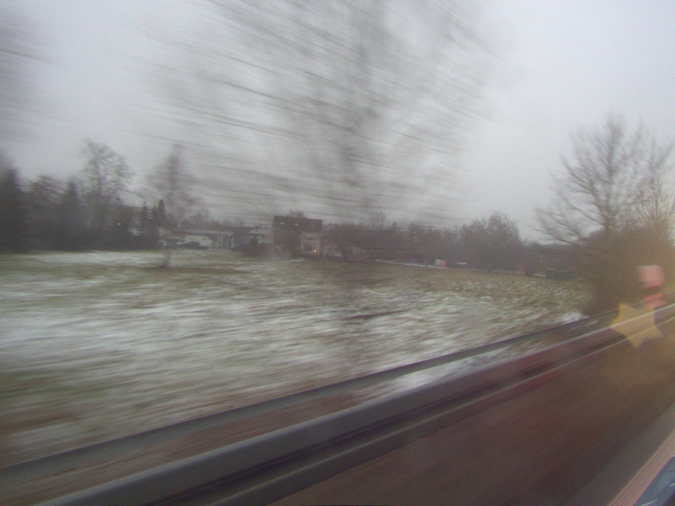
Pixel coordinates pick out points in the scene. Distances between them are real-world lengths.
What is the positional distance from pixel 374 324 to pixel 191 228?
50.3ft

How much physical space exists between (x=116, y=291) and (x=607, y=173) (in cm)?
2518

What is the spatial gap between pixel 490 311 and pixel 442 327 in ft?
25.9

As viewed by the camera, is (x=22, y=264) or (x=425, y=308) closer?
(x=425, y=308)

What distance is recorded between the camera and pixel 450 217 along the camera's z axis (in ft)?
27.8

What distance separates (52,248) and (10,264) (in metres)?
27.5

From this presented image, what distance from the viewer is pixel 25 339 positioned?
522 inches

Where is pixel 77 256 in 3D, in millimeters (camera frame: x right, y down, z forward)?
(-30431, 360, 50219)

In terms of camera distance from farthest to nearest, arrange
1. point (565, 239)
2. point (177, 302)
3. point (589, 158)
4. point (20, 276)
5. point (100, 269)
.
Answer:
1. point (100, 269)
2. point (20, 276)
3. point (177, 302)
4. point (589, 158)
5. point (565, 239)

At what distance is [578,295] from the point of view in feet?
133

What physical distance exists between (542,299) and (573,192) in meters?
20.6

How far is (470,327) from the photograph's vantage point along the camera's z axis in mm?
18769

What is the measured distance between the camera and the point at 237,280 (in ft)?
27.5

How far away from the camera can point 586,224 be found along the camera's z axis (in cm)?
1988

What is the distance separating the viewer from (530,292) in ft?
142

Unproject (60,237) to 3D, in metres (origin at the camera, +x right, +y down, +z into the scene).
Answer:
(-38.69, -2.11, 59.92)

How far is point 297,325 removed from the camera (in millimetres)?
17786

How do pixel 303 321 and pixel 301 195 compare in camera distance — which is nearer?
pixel 301 195

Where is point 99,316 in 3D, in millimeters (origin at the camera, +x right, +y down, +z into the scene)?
(-9545, 2465, 17214)

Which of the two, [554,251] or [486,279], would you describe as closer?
[554,251]

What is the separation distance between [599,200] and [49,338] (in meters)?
21.3

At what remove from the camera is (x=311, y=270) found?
254 inches

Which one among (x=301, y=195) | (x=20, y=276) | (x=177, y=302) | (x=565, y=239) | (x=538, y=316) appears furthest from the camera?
(x=20, y=276)
